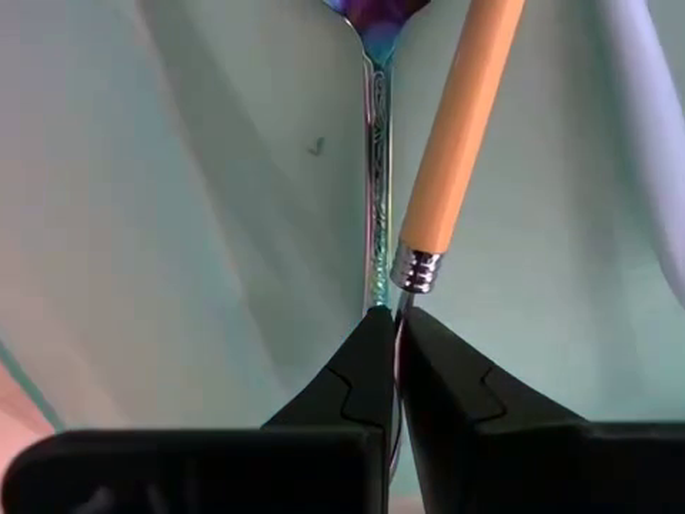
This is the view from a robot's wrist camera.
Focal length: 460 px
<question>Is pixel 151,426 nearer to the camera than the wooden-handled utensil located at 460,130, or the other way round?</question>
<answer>the wooden-handled utensil located at 460,130</answer>
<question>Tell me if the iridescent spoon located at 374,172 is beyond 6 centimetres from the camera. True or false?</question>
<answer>true</answer>
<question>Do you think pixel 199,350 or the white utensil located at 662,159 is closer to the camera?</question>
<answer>the white utensil located at 662,159</answer>
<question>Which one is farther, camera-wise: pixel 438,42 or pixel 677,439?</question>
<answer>pixel 438,42</answer>
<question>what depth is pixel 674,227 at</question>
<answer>roughly 12.8 centimetres</answer>
